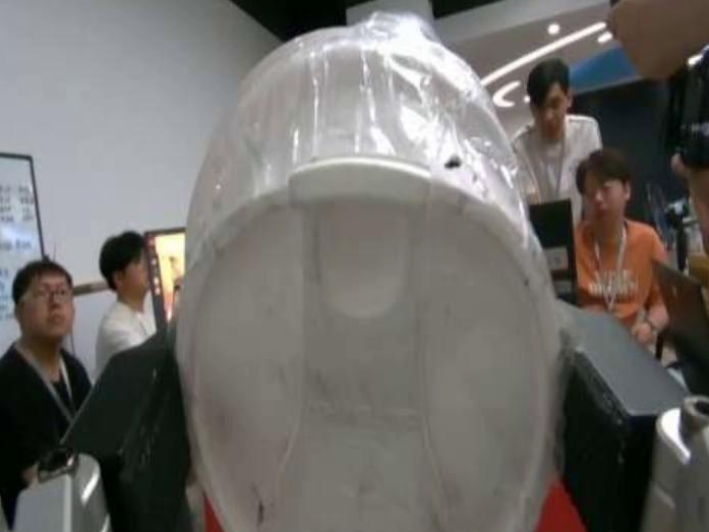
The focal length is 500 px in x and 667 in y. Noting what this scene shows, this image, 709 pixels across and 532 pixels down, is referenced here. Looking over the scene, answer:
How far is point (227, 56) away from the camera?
174.36 inches

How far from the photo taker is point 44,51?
8.556 feet

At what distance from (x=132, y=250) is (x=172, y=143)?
61.15 inches

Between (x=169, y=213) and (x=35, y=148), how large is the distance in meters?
1.04

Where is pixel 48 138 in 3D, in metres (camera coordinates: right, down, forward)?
(-1.680, -0.525, 2.575)

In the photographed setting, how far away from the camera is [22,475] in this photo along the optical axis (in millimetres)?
1474

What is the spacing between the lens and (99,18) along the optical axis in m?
3.02

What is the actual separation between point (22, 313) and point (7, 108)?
1.25 m

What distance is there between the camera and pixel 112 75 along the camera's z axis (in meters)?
3.08

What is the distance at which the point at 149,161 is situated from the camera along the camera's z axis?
10.878 ft

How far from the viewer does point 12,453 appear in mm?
1471

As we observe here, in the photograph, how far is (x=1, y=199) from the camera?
7.341ft

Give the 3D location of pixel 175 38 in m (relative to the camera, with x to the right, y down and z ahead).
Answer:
(-1.390, -1.325, 3.747)

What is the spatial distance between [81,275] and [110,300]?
0.631 ft

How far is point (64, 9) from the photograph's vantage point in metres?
2.77

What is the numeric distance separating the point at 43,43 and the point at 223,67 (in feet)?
6.13

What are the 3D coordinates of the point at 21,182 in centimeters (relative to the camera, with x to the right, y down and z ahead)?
(-167.9, -31.8, 235.1)

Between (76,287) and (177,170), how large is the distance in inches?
48.26
